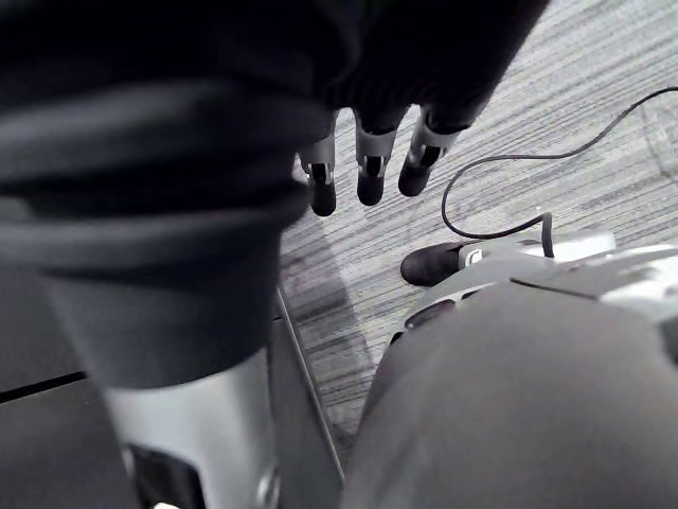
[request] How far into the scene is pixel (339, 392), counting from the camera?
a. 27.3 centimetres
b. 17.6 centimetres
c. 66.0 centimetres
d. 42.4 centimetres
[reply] c
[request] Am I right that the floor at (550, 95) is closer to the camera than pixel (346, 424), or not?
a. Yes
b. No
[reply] a
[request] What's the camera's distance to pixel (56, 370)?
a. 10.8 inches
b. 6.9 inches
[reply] b
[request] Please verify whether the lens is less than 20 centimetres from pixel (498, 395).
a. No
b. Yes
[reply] b
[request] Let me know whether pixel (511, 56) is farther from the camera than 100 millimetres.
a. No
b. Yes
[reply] a
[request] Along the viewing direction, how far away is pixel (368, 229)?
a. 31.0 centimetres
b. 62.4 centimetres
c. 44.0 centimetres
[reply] b
